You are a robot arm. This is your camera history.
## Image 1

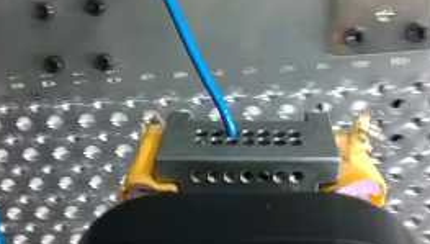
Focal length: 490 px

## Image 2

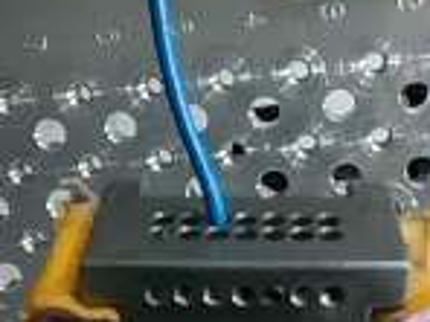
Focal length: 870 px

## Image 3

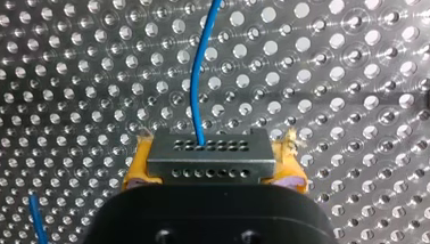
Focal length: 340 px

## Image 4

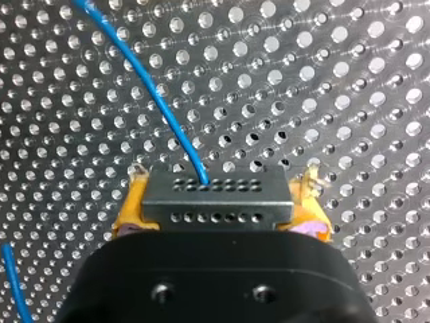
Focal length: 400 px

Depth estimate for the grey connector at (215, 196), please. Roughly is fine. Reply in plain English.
Roughly 12cm.
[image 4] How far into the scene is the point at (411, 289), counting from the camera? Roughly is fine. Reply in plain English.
It's 29cm away.
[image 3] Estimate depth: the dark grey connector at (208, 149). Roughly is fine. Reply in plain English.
The dark grey connector at (208, 149) sits about 12cm away.
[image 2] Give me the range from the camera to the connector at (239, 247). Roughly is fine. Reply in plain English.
The connector at (239, 247) sits about 12cm away.
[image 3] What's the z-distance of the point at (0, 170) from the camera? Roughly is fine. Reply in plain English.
32cm or so.
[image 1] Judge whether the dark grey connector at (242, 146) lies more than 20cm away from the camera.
nope
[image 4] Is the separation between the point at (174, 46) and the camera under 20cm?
nope
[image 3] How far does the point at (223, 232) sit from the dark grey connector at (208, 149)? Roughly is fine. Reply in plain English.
Estimated: 5cm.
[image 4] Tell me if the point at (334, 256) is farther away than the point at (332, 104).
nope
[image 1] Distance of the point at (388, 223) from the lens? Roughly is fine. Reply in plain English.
That's 8cm.
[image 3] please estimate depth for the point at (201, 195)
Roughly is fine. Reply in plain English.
Close to 8cm.
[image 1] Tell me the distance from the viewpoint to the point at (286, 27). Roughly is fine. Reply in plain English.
Depth: 26cm.
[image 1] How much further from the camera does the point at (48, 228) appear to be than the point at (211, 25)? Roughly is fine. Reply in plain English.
My estimate is 6cm.
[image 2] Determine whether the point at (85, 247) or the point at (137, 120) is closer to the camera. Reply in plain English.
The point at (85, 247) is closer.
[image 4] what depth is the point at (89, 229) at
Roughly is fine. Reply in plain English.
36cm.
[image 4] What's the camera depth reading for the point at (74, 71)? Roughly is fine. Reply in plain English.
Depth: 30cm.
